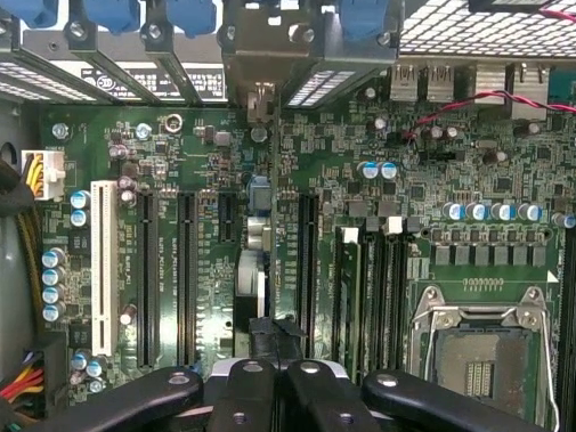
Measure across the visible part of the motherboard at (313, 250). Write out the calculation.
Physical size: about 27.5 cm
Opposite edges: (43, 237), (565, 263)
Apparent size = sqrt((565 - 43)^2 + (263 - 237)^2) = 523 px
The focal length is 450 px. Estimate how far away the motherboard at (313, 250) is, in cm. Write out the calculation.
Distance from the camera = focal length * physical size / apparent size = 450 * 27.5 / 523 = 23.7 cm
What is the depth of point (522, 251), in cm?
23.5
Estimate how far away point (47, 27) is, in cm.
11.5
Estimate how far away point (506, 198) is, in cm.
23.5
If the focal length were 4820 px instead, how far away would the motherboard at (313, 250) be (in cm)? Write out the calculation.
Distance from the camera = focal length * physical size / apparent size = 4820 * 27.5 / 523 = 253.4 cm
